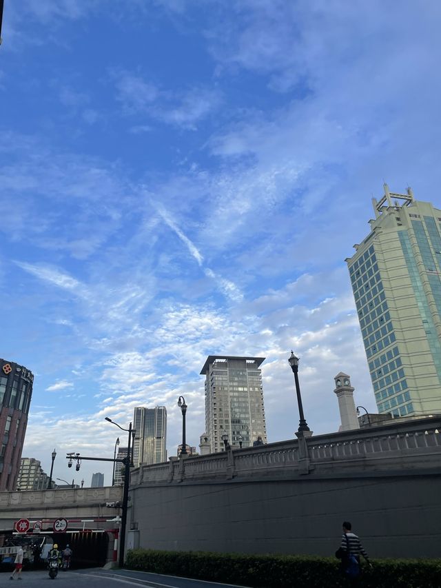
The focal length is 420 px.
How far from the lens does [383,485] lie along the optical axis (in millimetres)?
12641

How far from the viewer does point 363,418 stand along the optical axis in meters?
30.7

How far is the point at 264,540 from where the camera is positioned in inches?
630

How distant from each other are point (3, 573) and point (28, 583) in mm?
13845

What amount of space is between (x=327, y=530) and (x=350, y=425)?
1181 centimetres

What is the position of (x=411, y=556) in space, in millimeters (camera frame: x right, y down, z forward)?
(5263, 7225, 11586)

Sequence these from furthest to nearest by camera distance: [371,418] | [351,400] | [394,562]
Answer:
[371,418] > [351,400] > [394,562]

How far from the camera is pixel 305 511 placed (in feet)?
48.3

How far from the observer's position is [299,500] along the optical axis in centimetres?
1501

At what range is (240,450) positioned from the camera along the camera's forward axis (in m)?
18.4

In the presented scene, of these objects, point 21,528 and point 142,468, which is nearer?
point 21,528

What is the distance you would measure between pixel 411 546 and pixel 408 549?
0.34 ft

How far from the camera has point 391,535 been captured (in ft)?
40.2

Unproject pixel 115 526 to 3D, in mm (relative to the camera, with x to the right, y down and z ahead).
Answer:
(-7648, 16902, 30641)

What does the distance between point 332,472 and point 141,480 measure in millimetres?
16426

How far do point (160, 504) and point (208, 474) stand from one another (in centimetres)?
558

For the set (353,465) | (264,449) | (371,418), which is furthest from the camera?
(371,418)

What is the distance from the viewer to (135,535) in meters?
25.3

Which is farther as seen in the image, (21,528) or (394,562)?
(21,528)

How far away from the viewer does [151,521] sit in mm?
24141

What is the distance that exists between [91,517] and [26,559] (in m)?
7.22

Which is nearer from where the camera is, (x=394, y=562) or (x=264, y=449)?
(x=394, y=562)

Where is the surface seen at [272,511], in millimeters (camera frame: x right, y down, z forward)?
(1968, 8209, 15922)
